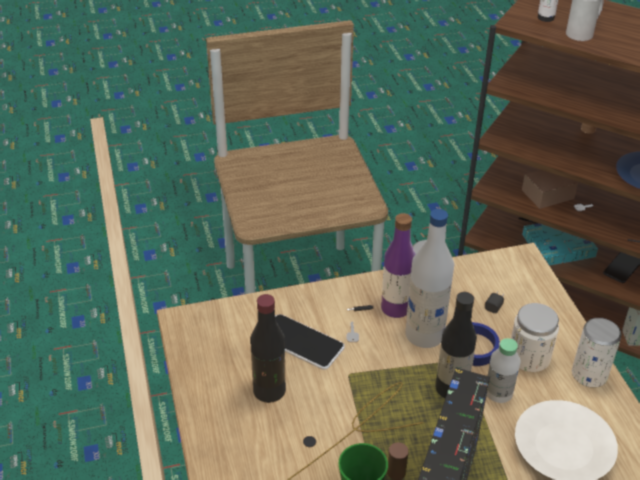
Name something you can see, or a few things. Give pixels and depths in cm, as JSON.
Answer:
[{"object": "jar", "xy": [535, 336], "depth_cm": 169.2}, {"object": "bottle", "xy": [267, 353], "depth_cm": 160.7}]

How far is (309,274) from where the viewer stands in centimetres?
312.3

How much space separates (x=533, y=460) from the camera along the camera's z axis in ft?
5.208

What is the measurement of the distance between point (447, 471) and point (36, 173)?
2566mm

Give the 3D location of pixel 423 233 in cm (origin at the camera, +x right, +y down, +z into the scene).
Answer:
(36.2, -2.3, 328.4)

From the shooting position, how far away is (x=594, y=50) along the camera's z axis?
236.8 cm

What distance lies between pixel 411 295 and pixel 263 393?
0.325m

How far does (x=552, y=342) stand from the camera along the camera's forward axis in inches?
67.25

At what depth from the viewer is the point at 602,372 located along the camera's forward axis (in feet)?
5.565

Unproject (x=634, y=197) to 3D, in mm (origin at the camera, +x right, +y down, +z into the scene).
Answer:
(848, -115, 2535)

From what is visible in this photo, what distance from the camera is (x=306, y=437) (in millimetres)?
1636

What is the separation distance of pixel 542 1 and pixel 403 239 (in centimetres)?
103.6

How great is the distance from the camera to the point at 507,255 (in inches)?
78.64

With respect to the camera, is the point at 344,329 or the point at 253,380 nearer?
the point at 253,380

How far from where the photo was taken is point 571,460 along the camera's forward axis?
1602 mm

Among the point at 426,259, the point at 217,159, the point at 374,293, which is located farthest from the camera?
the point at 217,159

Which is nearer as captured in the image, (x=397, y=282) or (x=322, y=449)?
(x=322, y=449)

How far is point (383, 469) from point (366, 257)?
5.608ft
